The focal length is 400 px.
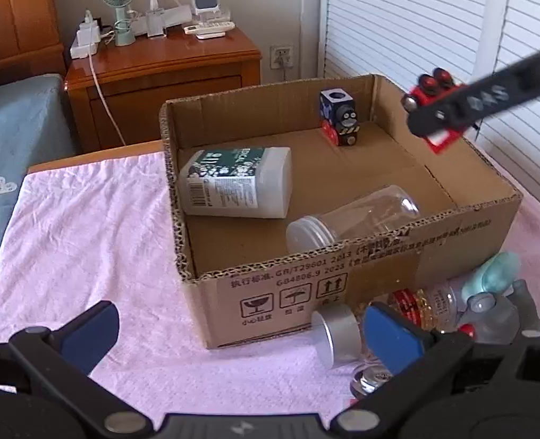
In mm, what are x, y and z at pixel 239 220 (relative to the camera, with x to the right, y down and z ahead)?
(-25, 1, 323)

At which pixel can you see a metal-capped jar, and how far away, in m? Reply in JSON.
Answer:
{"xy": [353, 331], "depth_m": 0.223}

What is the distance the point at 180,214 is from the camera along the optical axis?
25.4 centimetres

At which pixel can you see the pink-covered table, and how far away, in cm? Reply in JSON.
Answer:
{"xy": [76, 238], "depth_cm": 33.0}

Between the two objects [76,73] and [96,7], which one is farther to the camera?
[96,7]

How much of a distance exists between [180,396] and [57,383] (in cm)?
18.1

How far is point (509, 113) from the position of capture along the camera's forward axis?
1.884 ft

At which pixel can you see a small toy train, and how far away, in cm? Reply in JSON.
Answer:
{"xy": [340, 118], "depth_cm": 39.5}

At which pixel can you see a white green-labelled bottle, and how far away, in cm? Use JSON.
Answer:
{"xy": [238, 182], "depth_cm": 29.0}

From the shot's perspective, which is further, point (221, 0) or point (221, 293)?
point (221, 0)

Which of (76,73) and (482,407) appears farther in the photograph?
(76,73)

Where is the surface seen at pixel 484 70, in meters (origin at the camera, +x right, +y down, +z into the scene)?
(0.387, -0.260, 0.595)

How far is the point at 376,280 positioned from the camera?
25.2 cm

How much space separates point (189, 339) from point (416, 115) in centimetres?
20.4

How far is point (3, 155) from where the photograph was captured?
59.1 cm

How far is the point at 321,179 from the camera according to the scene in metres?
0.373

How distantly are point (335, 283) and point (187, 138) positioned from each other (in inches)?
9.65

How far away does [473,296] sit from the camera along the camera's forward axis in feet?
0.758

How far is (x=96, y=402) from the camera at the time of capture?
6.4cm

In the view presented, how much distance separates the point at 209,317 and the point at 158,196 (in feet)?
0.606

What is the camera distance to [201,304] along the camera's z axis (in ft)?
0.704

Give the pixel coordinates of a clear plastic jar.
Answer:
[353, 217]
